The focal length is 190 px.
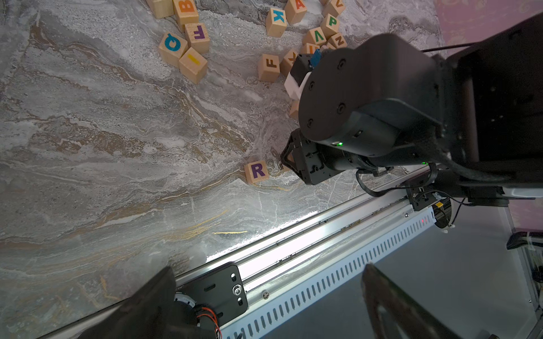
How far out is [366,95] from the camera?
0.104 metres

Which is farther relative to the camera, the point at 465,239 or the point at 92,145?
the point at 465,239

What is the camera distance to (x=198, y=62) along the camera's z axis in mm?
283

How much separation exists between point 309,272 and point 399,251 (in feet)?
0.741

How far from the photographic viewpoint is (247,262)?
30.6 cm

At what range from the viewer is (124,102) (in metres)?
0.270

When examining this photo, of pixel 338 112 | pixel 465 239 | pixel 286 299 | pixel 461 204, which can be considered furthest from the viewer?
pixel 465 239

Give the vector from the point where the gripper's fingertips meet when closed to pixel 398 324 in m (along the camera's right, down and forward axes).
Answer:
(0.048, 0.005, -0.024)

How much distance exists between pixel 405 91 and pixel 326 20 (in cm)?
37.6

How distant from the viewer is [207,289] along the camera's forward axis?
27.5 centimetres

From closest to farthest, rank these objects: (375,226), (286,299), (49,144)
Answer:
(49,144) → (286,299) → (375,226)

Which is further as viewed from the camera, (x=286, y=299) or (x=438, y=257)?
(x=438, y=257)

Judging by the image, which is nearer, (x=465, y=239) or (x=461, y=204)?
(x=461, y=204)

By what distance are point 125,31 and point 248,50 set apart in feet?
0.614

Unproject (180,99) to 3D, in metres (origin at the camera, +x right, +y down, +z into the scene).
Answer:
(-0.139, -0.099, 0.297)

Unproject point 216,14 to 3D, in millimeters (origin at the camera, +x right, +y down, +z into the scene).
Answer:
(-92, -250, 333)

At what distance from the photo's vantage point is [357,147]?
0.431 feet

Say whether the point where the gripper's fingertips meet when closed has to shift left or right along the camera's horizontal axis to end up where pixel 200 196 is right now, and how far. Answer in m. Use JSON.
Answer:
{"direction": "left", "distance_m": 0.105}

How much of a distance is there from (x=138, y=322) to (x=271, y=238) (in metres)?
0.266

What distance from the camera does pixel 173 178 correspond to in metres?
0.281

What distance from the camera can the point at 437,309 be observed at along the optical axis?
0.436m

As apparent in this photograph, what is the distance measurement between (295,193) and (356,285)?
8.40 inches

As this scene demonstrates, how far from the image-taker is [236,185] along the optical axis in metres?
0.313

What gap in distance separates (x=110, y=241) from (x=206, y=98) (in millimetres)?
231

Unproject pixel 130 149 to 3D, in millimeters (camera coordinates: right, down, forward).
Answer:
(-194, -23, 267)

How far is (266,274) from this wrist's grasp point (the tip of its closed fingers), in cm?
24.7

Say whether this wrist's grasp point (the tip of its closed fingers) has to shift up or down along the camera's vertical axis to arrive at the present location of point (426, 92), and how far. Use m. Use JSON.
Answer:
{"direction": "up", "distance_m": 0.089}
